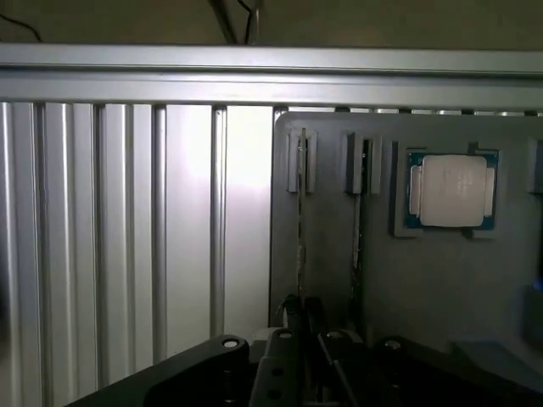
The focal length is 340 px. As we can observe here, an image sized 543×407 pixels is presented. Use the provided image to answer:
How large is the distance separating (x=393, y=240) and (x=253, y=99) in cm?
12.5

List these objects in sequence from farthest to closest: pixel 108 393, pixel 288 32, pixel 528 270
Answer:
pixel 288 32 > pixel 528 270 > pixel 108 393

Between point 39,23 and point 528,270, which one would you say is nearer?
point 528,270

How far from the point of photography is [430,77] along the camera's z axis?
212 mm

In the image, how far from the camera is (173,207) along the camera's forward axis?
0.221m

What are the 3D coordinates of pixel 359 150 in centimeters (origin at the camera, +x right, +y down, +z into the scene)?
(5.0, -3.2, 18.9)

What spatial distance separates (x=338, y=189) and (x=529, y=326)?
0.475 ft

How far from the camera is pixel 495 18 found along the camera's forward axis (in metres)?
1.006

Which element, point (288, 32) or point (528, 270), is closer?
point (528, 270)

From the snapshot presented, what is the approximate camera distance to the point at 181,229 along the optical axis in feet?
0.727

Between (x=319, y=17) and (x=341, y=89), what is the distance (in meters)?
0.955

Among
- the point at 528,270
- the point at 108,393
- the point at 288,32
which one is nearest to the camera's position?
the point at 108,393

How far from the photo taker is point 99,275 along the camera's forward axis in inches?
8.88

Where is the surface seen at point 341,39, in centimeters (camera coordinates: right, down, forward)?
(21.6, -51.5, 101.6)

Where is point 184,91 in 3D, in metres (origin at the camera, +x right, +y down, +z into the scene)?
(-0.056, -0.074, 0.214)

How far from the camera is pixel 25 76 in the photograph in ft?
0.710

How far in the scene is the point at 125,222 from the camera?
0.729 feet

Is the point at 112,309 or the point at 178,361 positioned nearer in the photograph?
the point at 178,361

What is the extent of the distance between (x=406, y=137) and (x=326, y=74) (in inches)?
2.55

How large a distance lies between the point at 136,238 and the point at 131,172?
44mm

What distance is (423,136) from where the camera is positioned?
20.3cm

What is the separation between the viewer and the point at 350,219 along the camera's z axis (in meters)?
0.208

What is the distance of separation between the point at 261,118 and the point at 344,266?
0.354 feet
